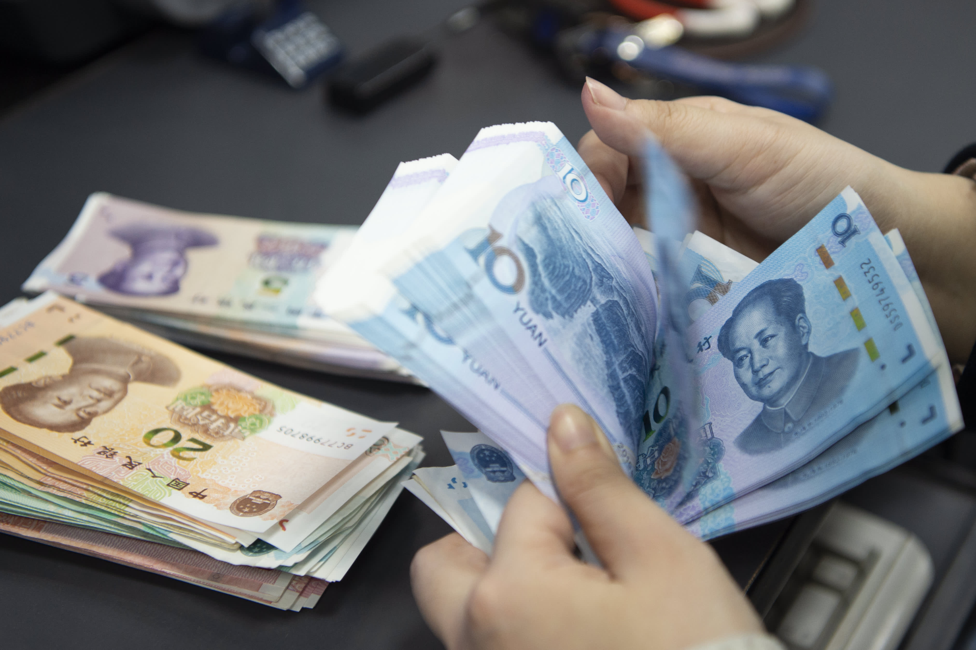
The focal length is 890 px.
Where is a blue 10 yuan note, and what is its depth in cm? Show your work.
Pixel: (548, 290)
Opposite edges: (486, 134), (626, 468)
Span in the image = sqrt((626 - 486)**2 + (468 - 134)**2) = 362 px
Real span ~ 8.5 cm
Distance from the camera = focal length * real span / span in the image = 890 * 8.5 / 362 = 20.9 cm
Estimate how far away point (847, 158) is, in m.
0.28
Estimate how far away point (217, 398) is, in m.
0.26
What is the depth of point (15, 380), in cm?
25.9
